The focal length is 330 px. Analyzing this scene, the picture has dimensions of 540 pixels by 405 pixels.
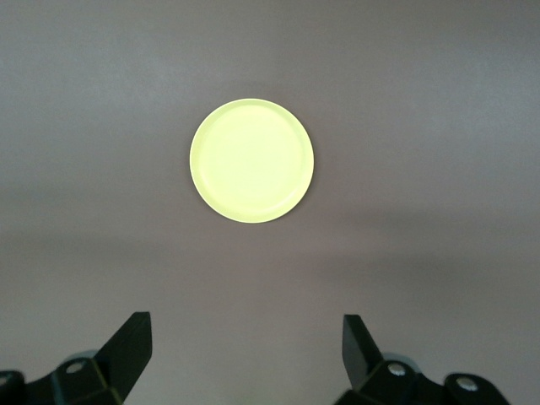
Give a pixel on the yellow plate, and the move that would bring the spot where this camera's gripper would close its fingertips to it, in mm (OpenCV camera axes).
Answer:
(251, 160), offset (-22, -126, 339)

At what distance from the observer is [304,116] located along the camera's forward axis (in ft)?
1.614

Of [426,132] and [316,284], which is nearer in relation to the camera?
[426,132]

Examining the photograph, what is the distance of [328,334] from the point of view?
1.827ft

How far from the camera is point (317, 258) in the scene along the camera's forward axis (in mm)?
533

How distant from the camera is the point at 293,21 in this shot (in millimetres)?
467

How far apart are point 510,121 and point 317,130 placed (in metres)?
0.289

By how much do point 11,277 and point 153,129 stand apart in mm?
360

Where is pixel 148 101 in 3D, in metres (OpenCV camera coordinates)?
(-0.189, -0.155, 0.494)

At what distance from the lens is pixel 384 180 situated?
506mm

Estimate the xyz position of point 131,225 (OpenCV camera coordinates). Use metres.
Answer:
(-0.230, 0.036, 0.532)

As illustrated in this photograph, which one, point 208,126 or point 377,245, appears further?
point 377,245

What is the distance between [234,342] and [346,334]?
0.472 metres

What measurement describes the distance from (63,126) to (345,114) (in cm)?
43.6

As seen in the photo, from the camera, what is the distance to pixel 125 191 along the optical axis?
52.1cm

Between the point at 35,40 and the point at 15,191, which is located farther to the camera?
the point at 15,191

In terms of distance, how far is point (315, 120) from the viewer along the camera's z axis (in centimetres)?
49.2

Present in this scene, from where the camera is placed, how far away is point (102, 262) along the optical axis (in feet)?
1.788
